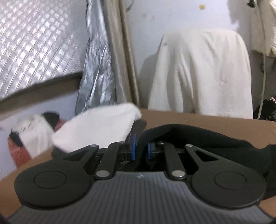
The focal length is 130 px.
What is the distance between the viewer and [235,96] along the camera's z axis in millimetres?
719

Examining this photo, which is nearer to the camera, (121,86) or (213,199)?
(213,199)

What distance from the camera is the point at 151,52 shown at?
1191mm

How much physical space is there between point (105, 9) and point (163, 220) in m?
1.355

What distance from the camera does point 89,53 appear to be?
3.414ft

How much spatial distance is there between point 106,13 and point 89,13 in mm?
169

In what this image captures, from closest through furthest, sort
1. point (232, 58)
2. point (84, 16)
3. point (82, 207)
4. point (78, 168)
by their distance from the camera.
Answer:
1. point (82, 207)
2. point (78, 168)
3. point (232, 58)
4. point (84, 16)

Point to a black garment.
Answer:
(215,141)

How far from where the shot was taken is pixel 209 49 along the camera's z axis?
28.16 inches

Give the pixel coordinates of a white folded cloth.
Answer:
(96, 127)

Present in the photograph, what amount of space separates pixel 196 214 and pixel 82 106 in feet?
4.035

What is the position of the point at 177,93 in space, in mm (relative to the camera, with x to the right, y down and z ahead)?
(283, -153, 946)

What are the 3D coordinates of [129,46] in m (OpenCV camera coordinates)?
(-0.109, -0.681, 1.185)

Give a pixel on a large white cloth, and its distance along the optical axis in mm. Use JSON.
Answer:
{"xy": [201, 72], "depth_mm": 777}

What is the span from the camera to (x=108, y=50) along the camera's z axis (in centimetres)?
110.7

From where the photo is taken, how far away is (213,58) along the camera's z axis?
28.41 inches

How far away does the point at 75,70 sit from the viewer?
99.8cm

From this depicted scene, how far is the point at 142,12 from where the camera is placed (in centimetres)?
102.1

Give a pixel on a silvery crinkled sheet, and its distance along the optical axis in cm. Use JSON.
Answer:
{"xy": [96, 72], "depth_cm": 112.0}

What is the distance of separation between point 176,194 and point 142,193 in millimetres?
16

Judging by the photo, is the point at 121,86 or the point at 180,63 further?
the point at 121,86
